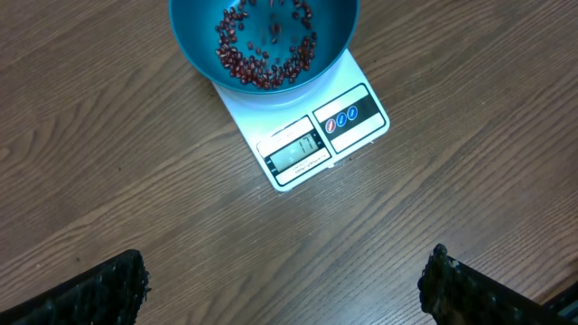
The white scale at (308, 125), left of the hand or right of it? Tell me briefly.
Looks like right.
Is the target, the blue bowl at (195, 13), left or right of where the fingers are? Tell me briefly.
The blue bowl at (195, 13)? left.
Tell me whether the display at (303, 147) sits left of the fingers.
No.
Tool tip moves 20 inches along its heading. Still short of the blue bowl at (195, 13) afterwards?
No.
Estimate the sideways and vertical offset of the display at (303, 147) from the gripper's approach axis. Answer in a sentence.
The alignment correction needed for the display at (303, 147) in the gripper's frame is 0.6 inches right and 2.3 inches down.
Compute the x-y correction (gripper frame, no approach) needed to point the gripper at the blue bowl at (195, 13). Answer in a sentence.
The in-plane displacement from the gripper axis to the blue bowl at (195, 13) amounts to 3.7 inches left and 3.1 inches up.
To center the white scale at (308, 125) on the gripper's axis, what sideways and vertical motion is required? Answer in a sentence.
It's 0.8 inches right and 1.4 inches down in the gripper's frame.
